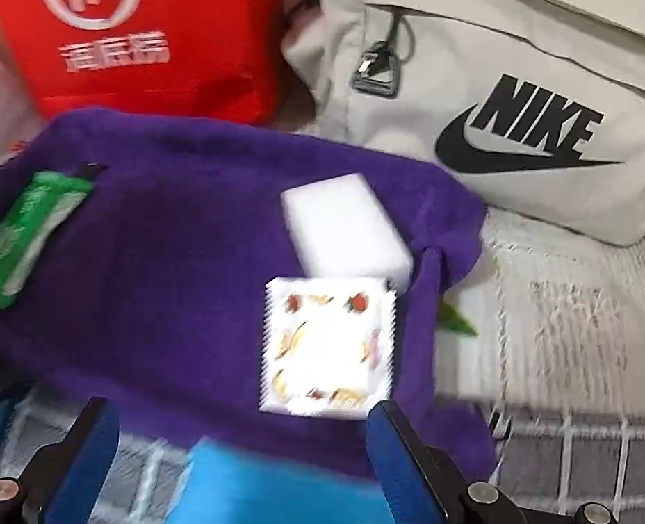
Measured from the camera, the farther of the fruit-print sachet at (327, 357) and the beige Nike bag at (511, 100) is the beige Nike bag.
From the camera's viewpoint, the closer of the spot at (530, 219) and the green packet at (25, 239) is the green packet at (25, 239).
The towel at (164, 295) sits 24.4 centimetres from the camera.
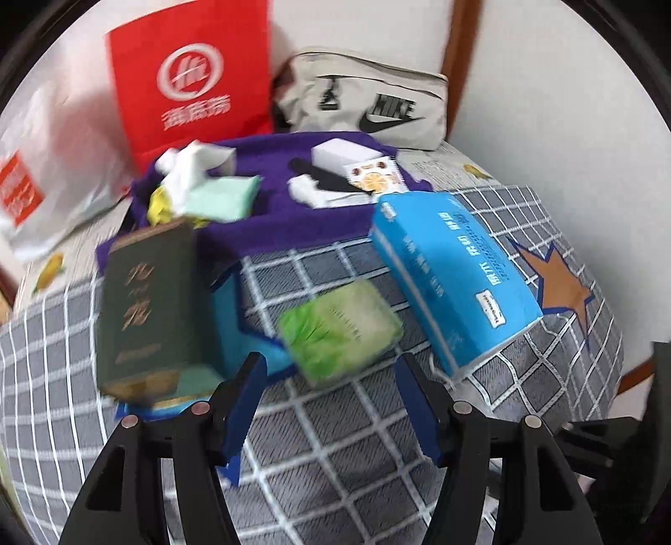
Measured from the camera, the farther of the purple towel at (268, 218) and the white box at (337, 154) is the white box.
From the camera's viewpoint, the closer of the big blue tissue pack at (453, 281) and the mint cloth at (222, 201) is the big blue tissue pack.
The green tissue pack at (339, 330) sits 16.9 centimetres from the camera.
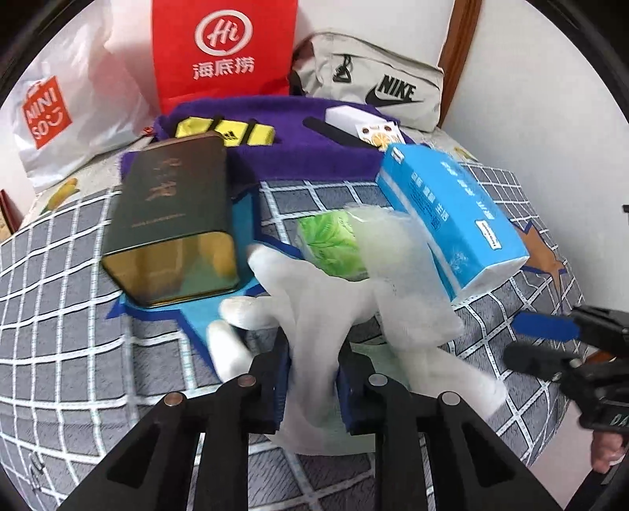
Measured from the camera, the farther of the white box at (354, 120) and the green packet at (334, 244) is the white box.
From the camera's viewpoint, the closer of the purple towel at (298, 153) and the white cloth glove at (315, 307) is the white cloth glove.
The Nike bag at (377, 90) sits 33.7 centimetres from the camera.
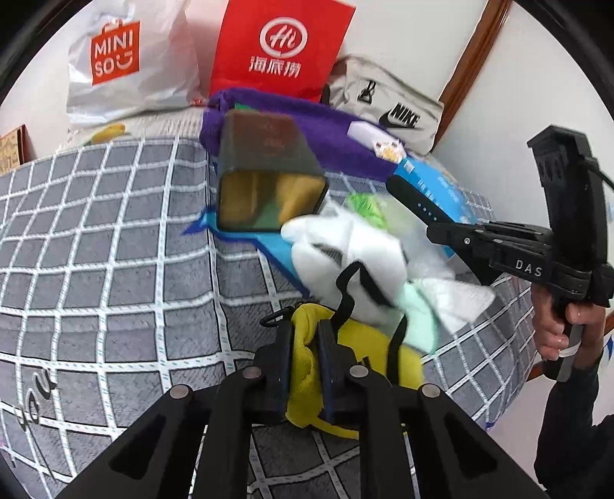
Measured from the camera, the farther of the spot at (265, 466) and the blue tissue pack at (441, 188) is the blue tissue pack at (441, 188).
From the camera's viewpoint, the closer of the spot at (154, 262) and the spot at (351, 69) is the spot at (154, 262).
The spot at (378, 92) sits 39.6 centimetres from the camera.
